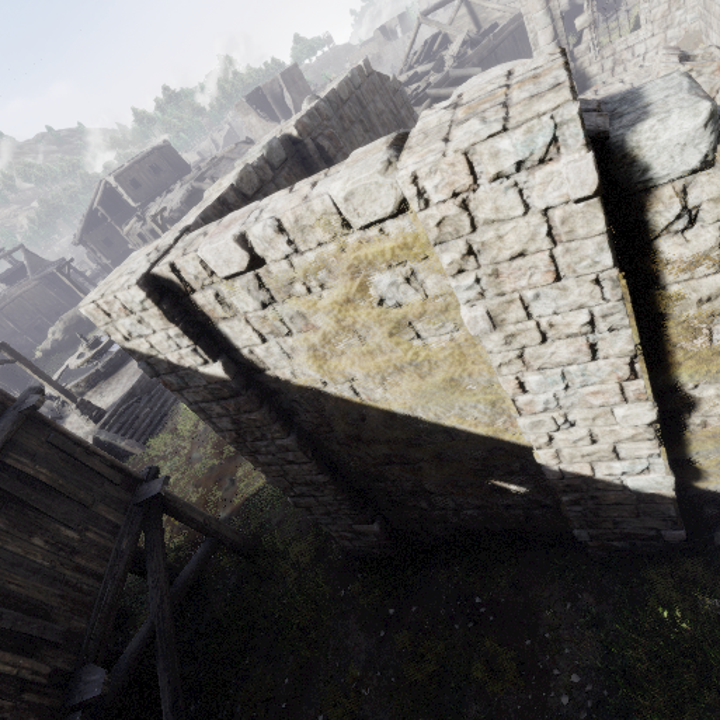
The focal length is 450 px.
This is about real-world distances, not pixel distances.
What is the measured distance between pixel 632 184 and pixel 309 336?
3558mm

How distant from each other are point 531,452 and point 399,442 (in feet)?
5.98

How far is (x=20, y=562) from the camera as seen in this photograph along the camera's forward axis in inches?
276

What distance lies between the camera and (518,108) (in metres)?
2.97

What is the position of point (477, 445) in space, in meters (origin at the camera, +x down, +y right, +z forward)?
(1.14, 1.60, 6.06)

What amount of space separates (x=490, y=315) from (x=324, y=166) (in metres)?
6.42

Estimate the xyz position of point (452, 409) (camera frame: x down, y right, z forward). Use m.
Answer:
(0.60, 1.17, 5.64)

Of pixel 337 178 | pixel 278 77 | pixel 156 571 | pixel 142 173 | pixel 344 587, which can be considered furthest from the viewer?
pixel 278 77

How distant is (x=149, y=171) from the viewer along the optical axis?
41.5 m

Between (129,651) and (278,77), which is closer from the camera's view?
(129,651)

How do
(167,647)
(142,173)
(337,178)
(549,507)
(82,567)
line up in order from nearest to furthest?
(337,178) → (549,507) → (82,567) → (167,647) → (142,173)

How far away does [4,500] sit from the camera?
726cm

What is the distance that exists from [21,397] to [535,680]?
9.45m

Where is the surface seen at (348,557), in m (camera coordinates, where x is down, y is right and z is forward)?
(4.41, -0.23, 10.34)

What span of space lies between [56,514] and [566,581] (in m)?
8.29

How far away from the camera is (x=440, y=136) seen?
3.37 meters

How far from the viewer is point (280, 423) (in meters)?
6.73

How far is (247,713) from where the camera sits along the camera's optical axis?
8.88 m

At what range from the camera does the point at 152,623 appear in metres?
8.56

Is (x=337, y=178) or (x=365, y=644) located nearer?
(x=337, y=178)

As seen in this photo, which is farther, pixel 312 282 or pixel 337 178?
pixel 312 282

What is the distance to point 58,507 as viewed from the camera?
7919 mm

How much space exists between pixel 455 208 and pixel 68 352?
44.1 meters
